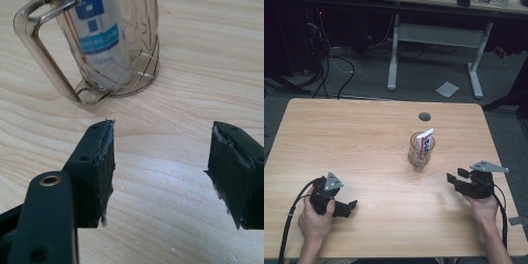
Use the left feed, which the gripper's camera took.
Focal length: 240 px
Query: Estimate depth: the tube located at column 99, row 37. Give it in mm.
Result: The camera is 160 millimeters from the tube located at column 99, row 37.
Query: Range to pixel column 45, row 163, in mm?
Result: That's 179 millimeters.
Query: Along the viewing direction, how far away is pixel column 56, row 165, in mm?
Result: Pixel column 56, row 165 sits about 176 millimeters away.
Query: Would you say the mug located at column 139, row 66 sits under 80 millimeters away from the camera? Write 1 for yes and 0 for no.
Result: 0
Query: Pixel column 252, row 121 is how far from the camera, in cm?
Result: I'd say 17.2 centimeters.
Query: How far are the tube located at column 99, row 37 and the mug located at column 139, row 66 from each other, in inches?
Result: The distance is about 1.6 inches.
